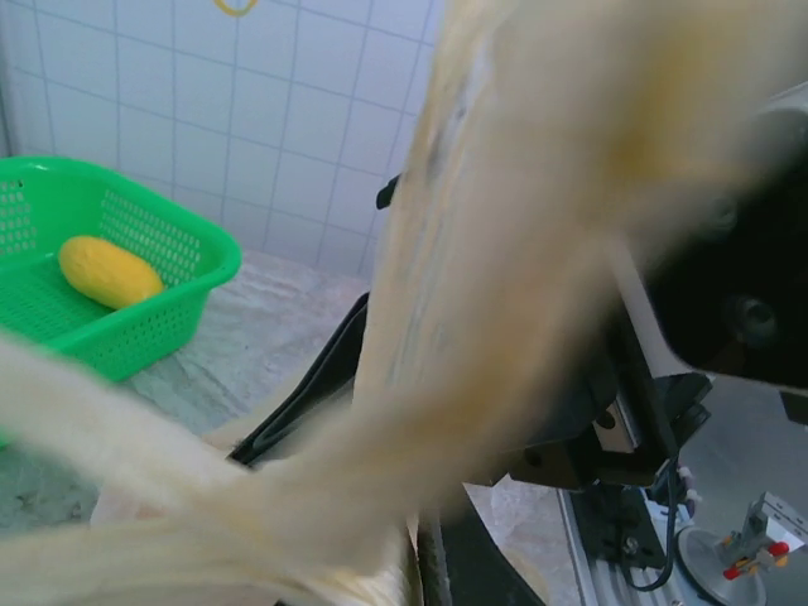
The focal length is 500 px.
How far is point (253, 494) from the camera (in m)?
0.09
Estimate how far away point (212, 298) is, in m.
0.54
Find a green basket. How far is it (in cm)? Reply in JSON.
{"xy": [54, 198], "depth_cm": 49.3}
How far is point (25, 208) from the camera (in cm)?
48.1
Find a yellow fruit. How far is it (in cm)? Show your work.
Location: (105, 272)
Opposite edges: (96, 300), (122, 249)
Size in pixels = √((122 - 96)² + (300 - 249)²) = 57 px
Actual size ≈ 5.3 cm
Distance from the camera = focal length · actual size / size in pixels = 500 · 5.3 / 57 = 46.5 cm
